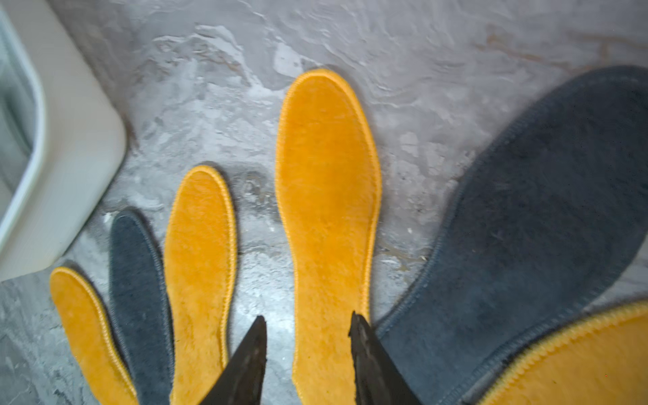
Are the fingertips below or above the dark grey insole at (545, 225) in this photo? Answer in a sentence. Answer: In the photo, the fingertips are below the dark grey insole at (545, 225).
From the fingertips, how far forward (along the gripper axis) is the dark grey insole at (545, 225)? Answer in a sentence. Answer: The axial distance from the jaws to the dark grey insole at (545, 225) is 4.4 centimeters.
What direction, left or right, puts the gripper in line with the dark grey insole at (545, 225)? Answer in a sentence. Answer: The lateral correction needed for the dark grey insole at (545, 225) is to the right.
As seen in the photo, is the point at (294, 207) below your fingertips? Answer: No.
